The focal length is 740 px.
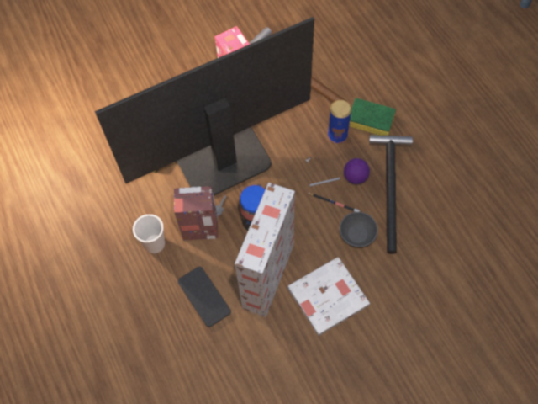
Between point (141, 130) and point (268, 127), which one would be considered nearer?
point (141, 130)

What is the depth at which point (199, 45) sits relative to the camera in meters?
2.117

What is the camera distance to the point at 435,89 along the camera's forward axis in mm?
2036

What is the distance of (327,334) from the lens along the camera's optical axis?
5.729 feet

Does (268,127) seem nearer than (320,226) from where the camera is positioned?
No

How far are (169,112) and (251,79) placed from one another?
0.673 feet

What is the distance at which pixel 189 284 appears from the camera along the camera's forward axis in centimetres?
179.9

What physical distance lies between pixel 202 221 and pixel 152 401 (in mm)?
427

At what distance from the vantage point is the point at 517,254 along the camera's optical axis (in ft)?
5.981

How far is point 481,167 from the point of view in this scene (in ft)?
6.331

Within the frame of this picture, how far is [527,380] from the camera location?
169.0 centimetres

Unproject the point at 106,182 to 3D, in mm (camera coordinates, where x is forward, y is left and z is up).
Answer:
(1933, 423, 51)

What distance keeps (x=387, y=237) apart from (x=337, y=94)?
0.431 metres

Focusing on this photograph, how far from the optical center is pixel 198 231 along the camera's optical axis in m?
1.810

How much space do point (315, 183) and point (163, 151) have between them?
1.333 feet

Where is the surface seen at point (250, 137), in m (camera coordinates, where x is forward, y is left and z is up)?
(1.971, 0.050, 0.171)

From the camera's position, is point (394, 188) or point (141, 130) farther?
point (394, 188)
